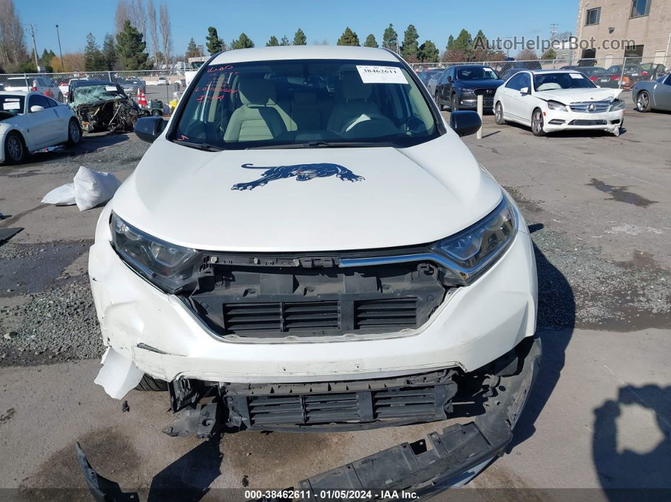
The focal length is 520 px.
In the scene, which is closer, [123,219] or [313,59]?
[123,219]

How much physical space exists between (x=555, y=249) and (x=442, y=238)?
141 inches

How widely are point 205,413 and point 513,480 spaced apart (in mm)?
1454

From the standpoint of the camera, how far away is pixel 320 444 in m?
2.68

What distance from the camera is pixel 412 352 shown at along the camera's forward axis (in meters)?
2.04

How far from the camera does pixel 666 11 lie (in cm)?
3838

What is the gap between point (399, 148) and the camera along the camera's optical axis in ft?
10.1

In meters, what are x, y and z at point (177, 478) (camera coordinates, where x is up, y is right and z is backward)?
(-1.08, -0.75, -2.46)

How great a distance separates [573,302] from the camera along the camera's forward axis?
4148 mm

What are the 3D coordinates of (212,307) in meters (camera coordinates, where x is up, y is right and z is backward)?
(-0.23, -0.50, -2.10)

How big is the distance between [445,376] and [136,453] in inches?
64.0

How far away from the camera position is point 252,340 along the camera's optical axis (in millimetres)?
2078

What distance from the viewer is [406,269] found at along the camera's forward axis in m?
2.17

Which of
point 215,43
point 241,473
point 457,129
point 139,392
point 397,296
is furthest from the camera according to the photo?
point 215,43

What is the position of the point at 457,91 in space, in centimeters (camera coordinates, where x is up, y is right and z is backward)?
(543, 415, -1775)

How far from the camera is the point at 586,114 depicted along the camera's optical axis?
12039mm

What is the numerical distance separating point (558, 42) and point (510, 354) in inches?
2215

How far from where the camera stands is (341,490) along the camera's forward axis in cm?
197

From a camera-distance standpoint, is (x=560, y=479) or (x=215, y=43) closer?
(x=560, y=479)

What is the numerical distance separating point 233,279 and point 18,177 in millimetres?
9809

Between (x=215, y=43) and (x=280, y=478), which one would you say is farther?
(x=215, y=43)

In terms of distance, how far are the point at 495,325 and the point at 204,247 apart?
1.22 metres

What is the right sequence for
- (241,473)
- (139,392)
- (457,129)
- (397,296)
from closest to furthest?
1. (397,296)
2. (241,473)
3. (139,392)
4. (457,129)
